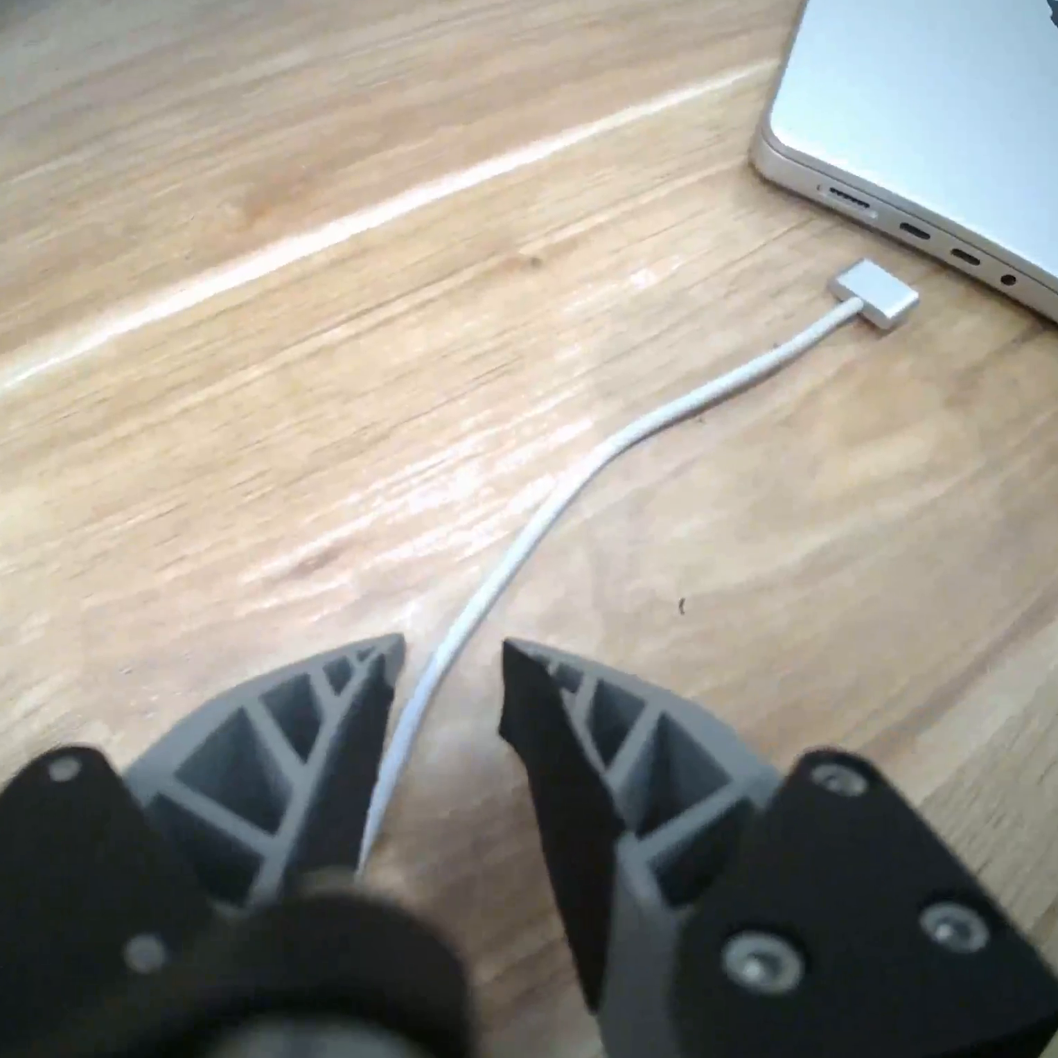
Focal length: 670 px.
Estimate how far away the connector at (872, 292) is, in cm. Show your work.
Physical span ≈ 1.8 cm
Endpoints: (844, 272), (906, 316)
Span in the image = √((906 − 844)² + (316 − 272)²) = 76 px
Depth = focal length × physical span ÷ span in the image = 670 × 1.8 ÷ 76 = 15.9 cm
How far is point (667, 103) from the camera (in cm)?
18.2
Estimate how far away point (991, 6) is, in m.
0.190
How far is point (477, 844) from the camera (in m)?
0.113
